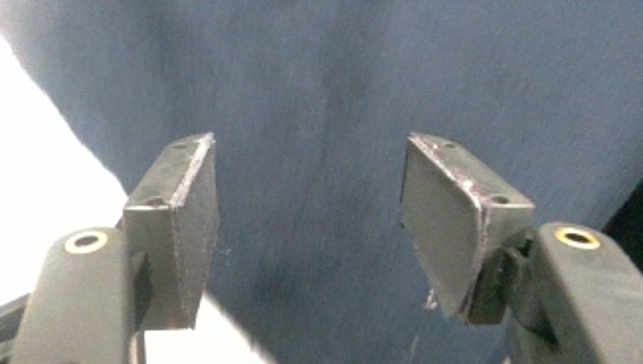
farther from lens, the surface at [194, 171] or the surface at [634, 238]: the surface at [634, 238]
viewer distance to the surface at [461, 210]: 8.9 cm
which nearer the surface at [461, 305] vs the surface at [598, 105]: the surface at [461, 305]
